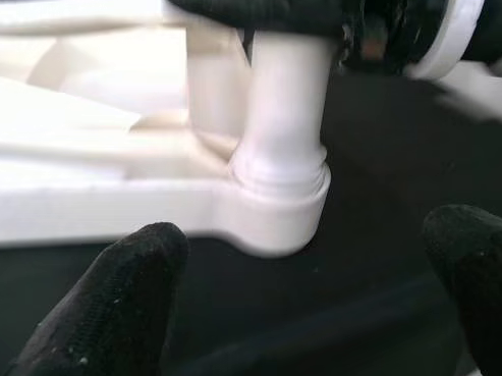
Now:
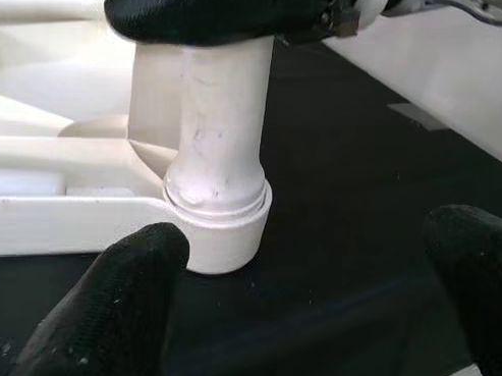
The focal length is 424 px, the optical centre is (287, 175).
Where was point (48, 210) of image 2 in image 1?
[126, 193]
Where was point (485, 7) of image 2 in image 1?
moved
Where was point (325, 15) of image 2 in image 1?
moved
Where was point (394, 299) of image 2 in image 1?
hidden
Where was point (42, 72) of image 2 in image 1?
[105, 76]
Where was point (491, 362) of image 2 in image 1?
on the gripper
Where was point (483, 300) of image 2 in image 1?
on the gripper
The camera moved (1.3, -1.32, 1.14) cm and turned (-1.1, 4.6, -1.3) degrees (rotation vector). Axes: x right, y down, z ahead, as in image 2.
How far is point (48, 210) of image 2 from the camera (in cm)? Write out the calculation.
Same point in image 1: (126, 193)
Lens distortion: small
With the camera's turn undone = (126, 193) rotated by (1.1, -4.6, 1.3) degrees = (86, 181)
Disparity in x = 86 − 48 = 38 px
Pixels from centre = 86 − 287 = -201 px
Depth = (focal length × move right − pixels from centre × move ahead) ÷ disparity = (424 × 1.3 − (-201) × 1.14) ÷ 38 = (551.2 − (-229.14)) ÷ 38 = 780.34 ÷ 38 = 20.5 cm
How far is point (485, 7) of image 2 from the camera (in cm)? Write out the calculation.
Same point in image 1: it moved, so can't triangulate
Estimated depth ≈ 19.2 cm
